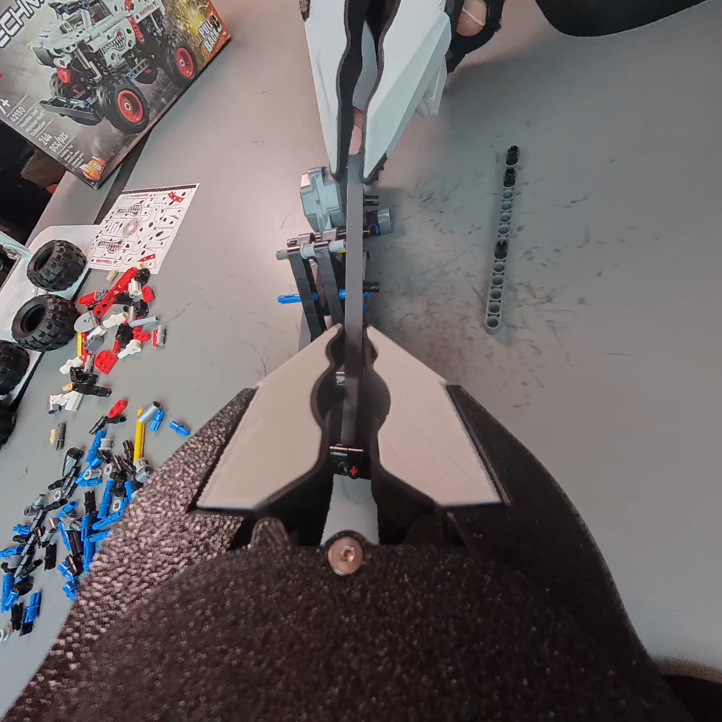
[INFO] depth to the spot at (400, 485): 2.7 inches
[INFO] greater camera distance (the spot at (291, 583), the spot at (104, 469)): The spot at (104, 469)
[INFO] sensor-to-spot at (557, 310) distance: 6.0 inches
